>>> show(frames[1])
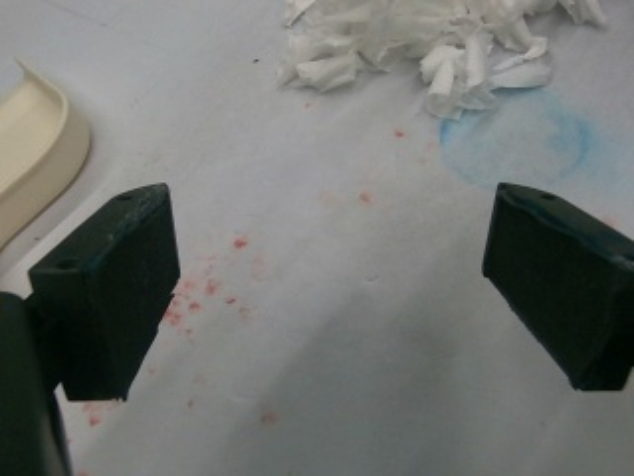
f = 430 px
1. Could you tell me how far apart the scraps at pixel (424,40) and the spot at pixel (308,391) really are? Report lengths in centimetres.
14.2
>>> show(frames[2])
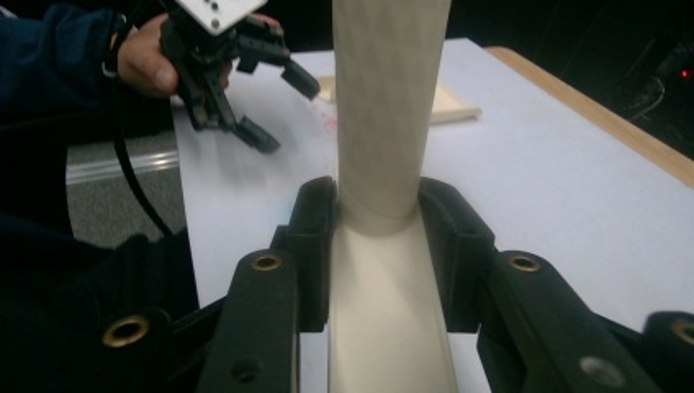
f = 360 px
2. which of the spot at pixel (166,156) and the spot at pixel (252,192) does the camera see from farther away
spot at pixel (166,156)
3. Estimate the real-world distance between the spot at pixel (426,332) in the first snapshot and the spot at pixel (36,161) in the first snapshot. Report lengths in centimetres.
16.0
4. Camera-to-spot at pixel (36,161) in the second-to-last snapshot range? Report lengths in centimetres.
16.7
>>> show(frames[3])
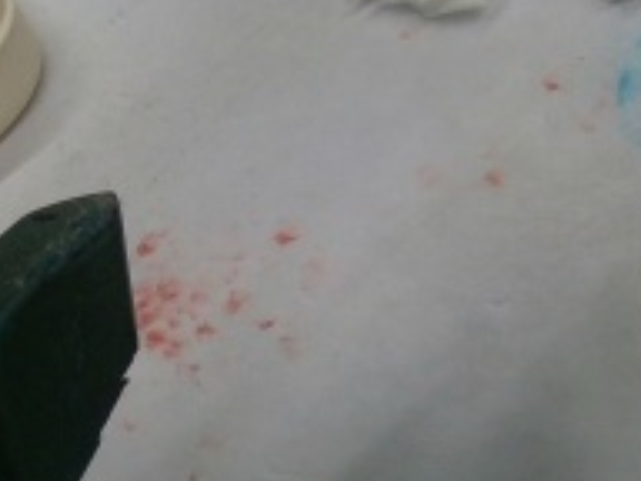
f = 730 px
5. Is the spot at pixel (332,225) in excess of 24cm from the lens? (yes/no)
no
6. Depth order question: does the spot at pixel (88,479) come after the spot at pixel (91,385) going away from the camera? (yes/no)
yes
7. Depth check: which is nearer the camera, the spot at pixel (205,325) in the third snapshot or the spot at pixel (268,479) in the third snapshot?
spot at pixel (268,479) in the third snapshot
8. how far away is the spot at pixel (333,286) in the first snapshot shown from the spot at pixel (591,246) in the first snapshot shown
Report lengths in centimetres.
7.4
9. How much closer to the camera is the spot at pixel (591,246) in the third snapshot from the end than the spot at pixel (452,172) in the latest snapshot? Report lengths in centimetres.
8.3
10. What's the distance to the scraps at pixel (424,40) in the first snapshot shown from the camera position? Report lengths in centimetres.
17.3
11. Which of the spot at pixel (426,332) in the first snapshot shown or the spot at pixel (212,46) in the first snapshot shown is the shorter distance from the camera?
spot at pixel (426,332) in the first snapshot shown
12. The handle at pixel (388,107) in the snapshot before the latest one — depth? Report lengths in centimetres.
7.5
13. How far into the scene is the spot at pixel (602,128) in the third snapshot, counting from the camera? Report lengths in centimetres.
15.1
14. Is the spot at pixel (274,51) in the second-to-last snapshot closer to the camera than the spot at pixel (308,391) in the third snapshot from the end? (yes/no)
no
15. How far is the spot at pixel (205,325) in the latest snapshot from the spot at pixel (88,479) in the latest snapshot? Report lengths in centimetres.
3.6
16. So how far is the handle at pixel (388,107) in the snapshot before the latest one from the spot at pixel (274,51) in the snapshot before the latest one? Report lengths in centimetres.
30.1
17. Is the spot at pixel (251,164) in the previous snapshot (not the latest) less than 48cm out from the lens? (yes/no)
yes
